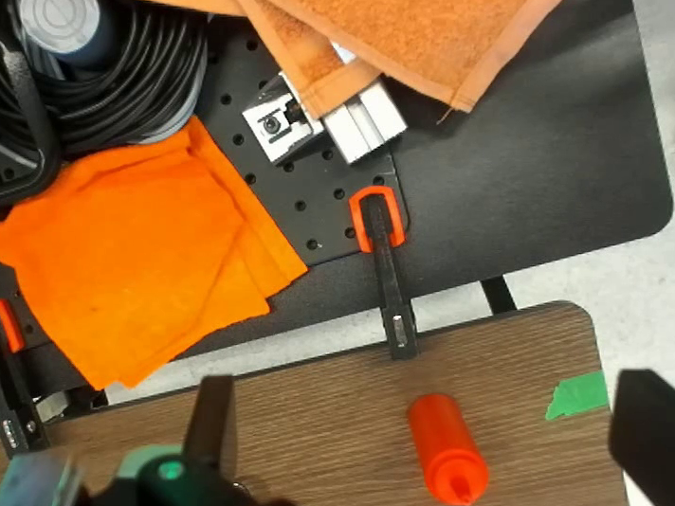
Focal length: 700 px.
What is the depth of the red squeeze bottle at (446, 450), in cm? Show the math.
True size ~ 3.3 cm
Opposite edges: (420, 463), (471, 438)
Apparent size = sqrt((471 - 420)**2 + (463 - 438)**2) = 57 px
Distance from the camera = focal length * true size / apparent size = 700 * 3.3 / 57 = 40.5 cm
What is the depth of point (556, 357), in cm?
45.4
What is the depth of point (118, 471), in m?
0.50
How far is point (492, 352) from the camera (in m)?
0.46
